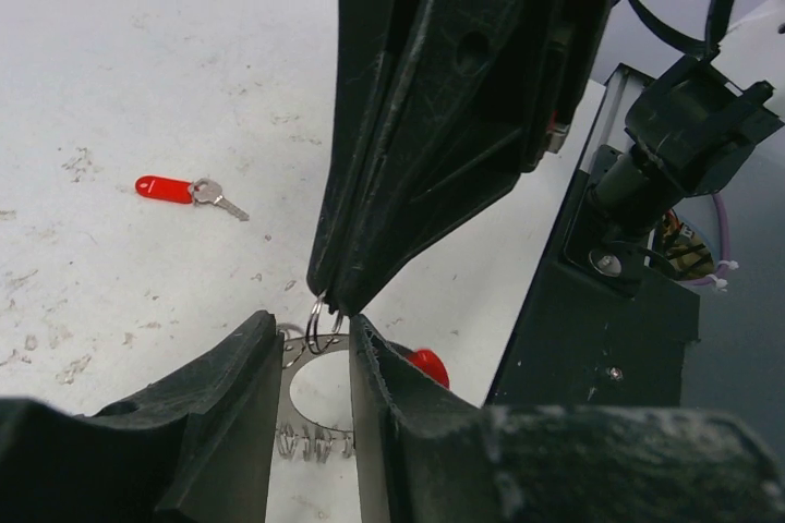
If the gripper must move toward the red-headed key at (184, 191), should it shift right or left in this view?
left

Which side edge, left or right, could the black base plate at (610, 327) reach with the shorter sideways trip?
right

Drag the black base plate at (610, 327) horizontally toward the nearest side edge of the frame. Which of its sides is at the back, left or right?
left

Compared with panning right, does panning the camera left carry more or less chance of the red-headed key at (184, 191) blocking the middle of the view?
more

